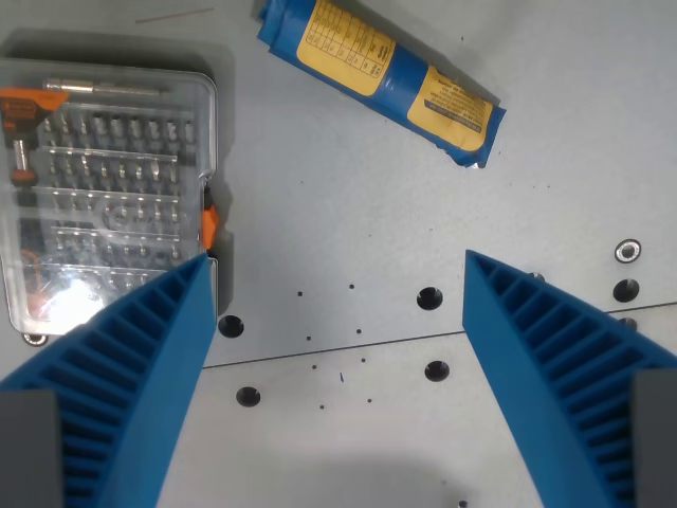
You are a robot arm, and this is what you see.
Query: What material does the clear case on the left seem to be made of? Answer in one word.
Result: Plastic
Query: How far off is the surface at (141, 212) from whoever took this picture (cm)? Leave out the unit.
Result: 39.2
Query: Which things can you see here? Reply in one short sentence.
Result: I can see a clear case of screwdriver bits, a blue package with yellow labels, two blue gripper fingers and a pale surface with holes.
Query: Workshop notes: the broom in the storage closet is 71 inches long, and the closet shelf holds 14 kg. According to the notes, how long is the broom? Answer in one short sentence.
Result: The broom is 71 inches long.
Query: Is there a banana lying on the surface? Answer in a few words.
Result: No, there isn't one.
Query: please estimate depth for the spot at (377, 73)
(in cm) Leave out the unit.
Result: 35.3
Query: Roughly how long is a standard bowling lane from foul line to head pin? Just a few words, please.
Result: 60 feet, about 18.3 metres
